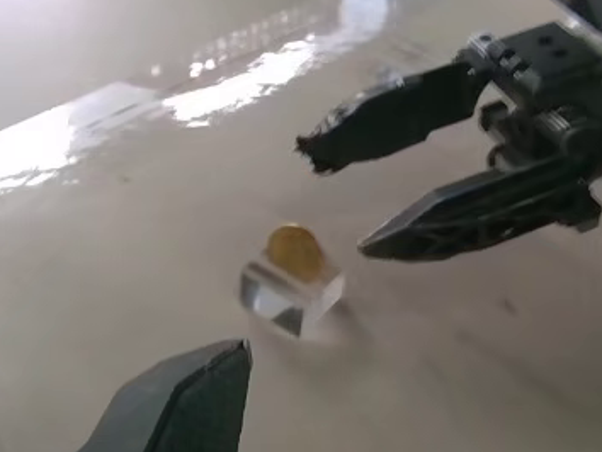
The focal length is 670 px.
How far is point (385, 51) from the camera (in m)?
0.404
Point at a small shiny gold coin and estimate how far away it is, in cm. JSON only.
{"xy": [296, 252], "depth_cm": 24.7}
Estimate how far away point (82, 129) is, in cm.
31.8
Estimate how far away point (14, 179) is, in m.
0.287
